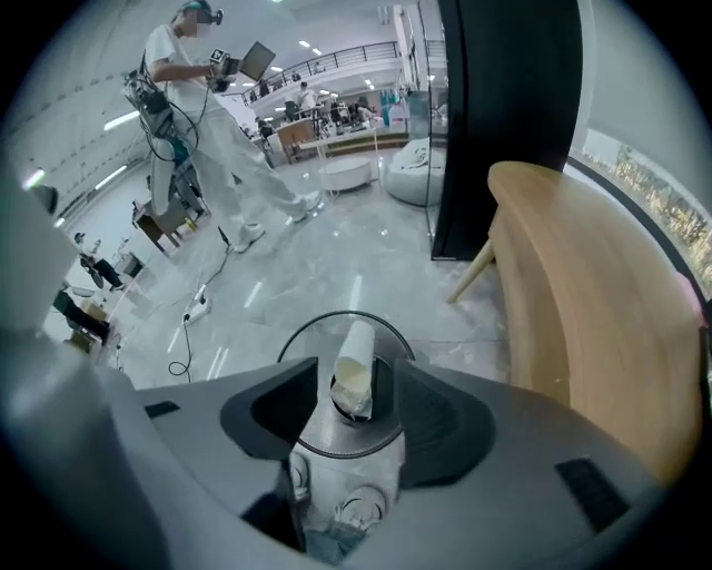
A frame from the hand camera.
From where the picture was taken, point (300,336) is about 58.2 centimeters away.
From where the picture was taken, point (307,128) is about 244.4 centimeters away.
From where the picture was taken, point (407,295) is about 60.3 centimeters away.
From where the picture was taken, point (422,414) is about 6.7 centimeters away.
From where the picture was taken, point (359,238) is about 86.1 centimeters away.
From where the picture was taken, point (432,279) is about 62.0 centimeters away.
